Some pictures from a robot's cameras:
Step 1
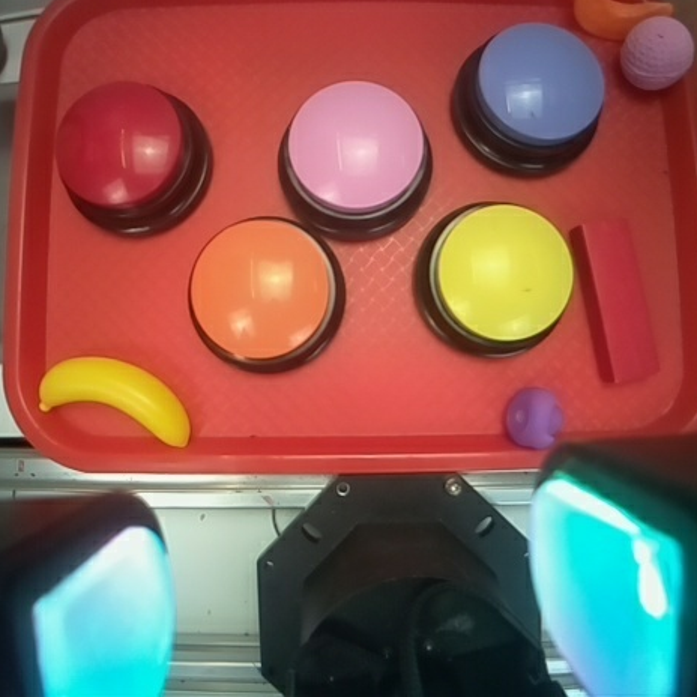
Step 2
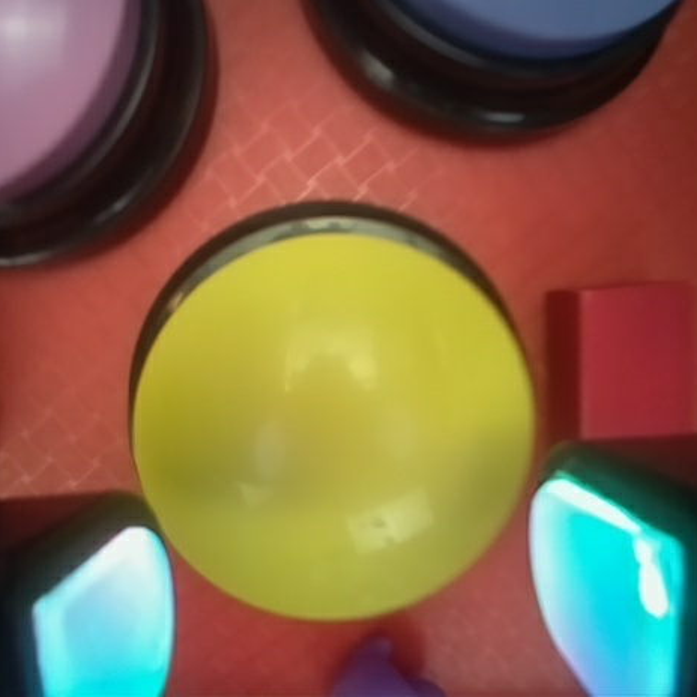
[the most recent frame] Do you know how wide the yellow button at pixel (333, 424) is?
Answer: 2.8 inches
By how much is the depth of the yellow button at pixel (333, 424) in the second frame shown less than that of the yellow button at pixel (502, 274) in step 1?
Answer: 6.6 inches
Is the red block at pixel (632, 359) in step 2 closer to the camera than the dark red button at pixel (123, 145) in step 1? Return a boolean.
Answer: true
